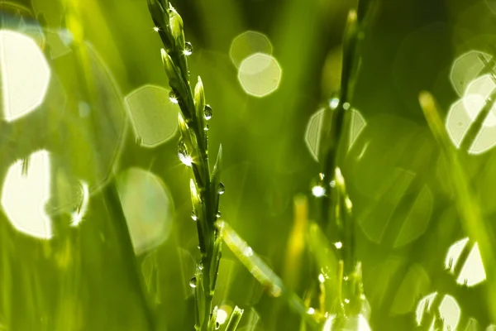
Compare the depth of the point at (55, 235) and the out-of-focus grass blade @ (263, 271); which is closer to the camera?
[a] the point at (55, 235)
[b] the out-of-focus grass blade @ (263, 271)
b
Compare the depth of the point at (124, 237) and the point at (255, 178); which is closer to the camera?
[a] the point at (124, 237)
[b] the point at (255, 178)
a
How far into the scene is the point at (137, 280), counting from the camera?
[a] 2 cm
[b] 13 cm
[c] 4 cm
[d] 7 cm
b
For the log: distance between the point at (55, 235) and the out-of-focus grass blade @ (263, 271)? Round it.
5 cm
